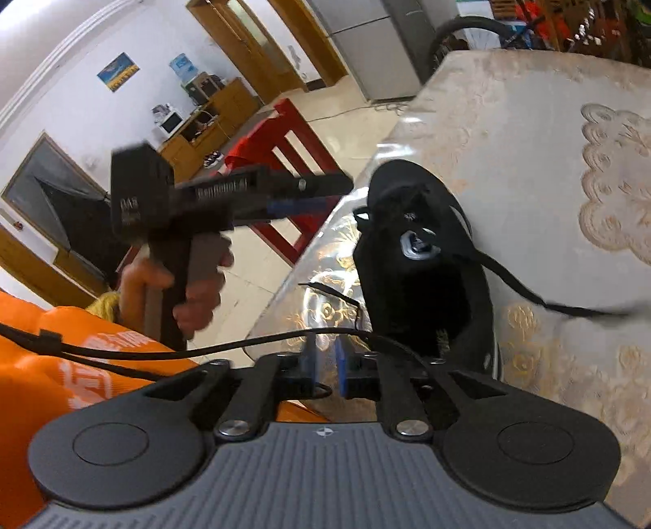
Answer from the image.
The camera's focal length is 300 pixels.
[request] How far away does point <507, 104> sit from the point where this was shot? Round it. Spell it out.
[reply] thirty-nine centimetres
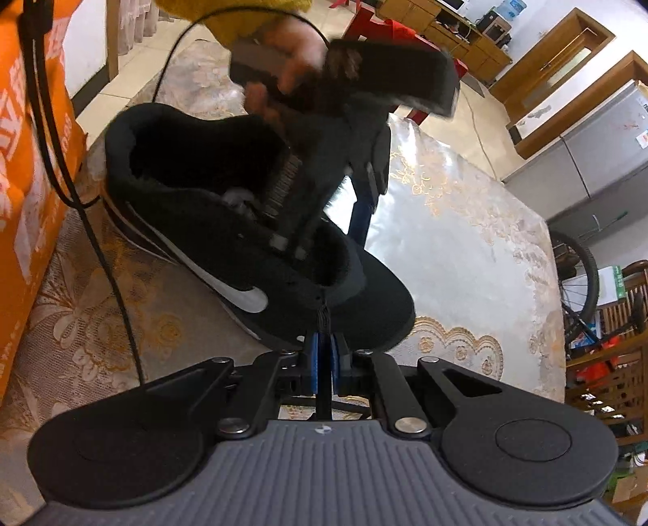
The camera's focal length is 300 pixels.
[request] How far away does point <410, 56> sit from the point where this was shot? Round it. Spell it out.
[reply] thirteen centimetres
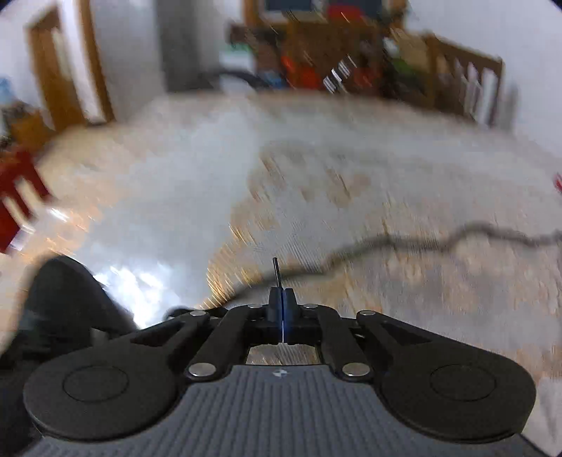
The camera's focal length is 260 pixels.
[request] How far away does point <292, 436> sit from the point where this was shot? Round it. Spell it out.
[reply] four centimetres
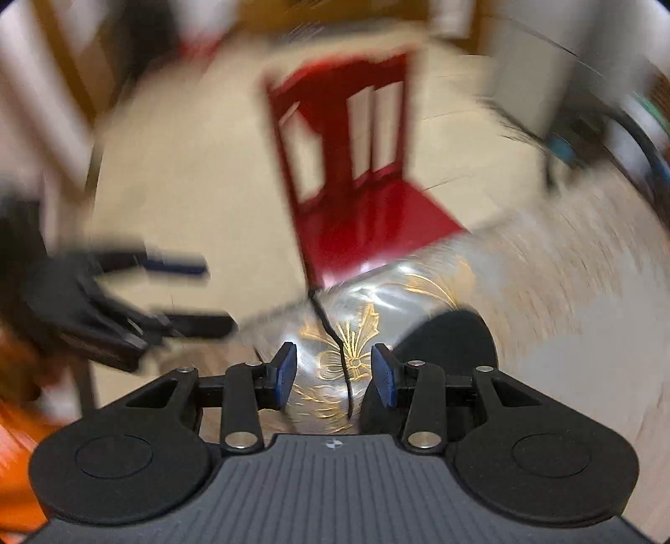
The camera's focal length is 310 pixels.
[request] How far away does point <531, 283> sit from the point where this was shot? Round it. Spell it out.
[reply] twenty-eight centimetres
